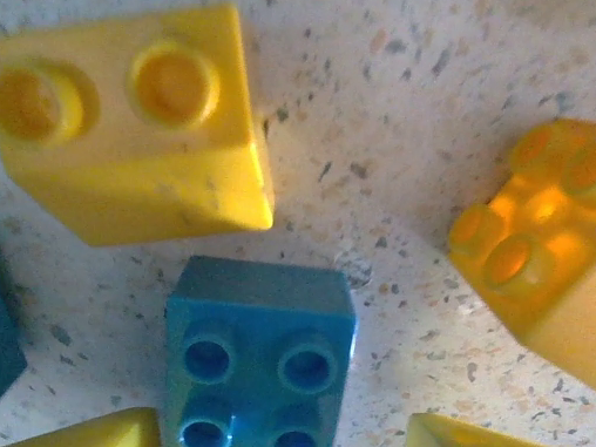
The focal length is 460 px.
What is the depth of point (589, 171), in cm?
6.1
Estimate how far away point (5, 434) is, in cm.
11.0
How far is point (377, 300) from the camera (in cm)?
9.4
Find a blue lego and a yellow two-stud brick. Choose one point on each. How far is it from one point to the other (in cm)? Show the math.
Blue lego: pixel (261, 336), depth: about 7.2 cm
Yellow two-stud brick: pixel (123, 122), depth: about 5.3 cm
Difference in the image plane: about 3.2 cm
Depth difference = 7.2 - 5.3 = 1.9 cm
Distance = sqrt(difference in the image plane^2 + depth difference^2) = sqrt(3.2^2 + 1.9^2) = 3.7 cm
